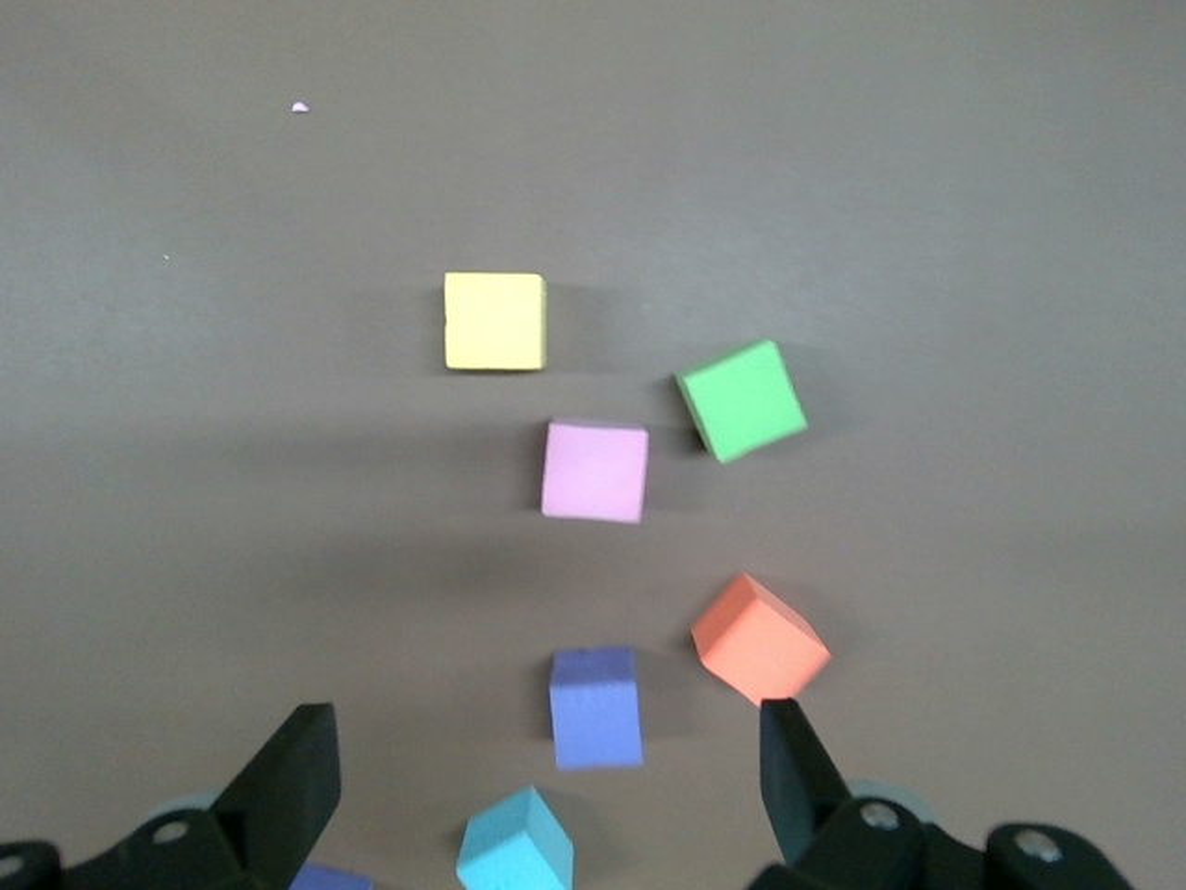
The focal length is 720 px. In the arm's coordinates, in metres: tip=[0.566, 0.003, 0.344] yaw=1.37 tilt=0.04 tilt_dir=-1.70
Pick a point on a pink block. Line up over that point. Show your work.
Pink block: at (595, 464)
Going straight down, the gripper lands at: (593, 486)
Error right in the image ≈ 0.001 m
Error up in the image ≈ 0.015 m
Image right, in the arm's axes = (cos(yaw), sin(yaw)) = (cos(1.37), sin(1.37)) = (0.199, 0.980)
Image up, in the arm's axes = (-sin(yaw), cos(yaw)) = (-0.980, 0.199)
Move = error right · image right + error up · image up = 0.001 · (0.199, 0.980) + 0.015 · (-0.980, 0.199) = (-0.015, 0.004) m
New position = tip + move = (0.566, 0.003) + (-0.015, 0.004) = (0.551, 0.007) m
Distance to move = √((-0.015)² + 0.004²) = 0.016 m
Lined up before the move (within 0.02 m)? 0.016 < 0.02, so yes
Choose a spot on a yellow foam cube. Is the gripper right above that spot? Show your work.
Yellow foam cube: at (495, 319)
Going straight down, the gripper lands at: (593, 486)
Error right in the image ≈ -0.058 m
Error up in the image ≈ 0.105 m
Image right, in the arm's axes = (cos(yaw), sin(yaw)) = (cos(1.37), sin(1.37)) = (0.199, 0.980)
Image up, in the arm's axes = (-sin(yaw), cos(yaw)) = (-0.980, 0.199)
Move = error right · image right + error up · image up = -0.058 · (0.199, 0.980) + 0.105 · (-0.980, 0.199) = (-0.114, -0.036) m
New position = tip + move = (0.566, 0.003) + (-0.114, -0.036) = (0.452, -0.033) m
Distance to move = √((-0.114)² + (-0.036)²) = 0.120 m
Lined up (within 0.02 m)? 0.120 ≥ 0.02, so no
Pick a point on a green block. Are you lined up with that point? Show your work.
Green block: at (738, 397)
Going straight down, the gripper lands at: (593, 486)
Error right in the image ≈ 0.091 m
Error up in the image ≈ 0.055 m
Image right, in the arm's axes = (cos(yaw), sin(yaw)) = (cos(1.37), sin(1.37)) = (0.199, 0.980)
Image up, in the arm's axes = (-sin(yaw), cos(yaw)) = (-0.980, 0.199)
Move = error right · image right + error up · image up = 0.091 · (0.199, 0.980) + 0.055 · (-0.980, 0.199) = (-0.036, 0.100) m
New position = tip + move = (0.566, 0.003) + (-0.036, 0.100) = (0.530, 0.103) m
Distance to move = √((-0.036)² + 0.100²) = 0.106 m
Lined up (within 0.02 m)? 0.106 ≥ 0.02, so no
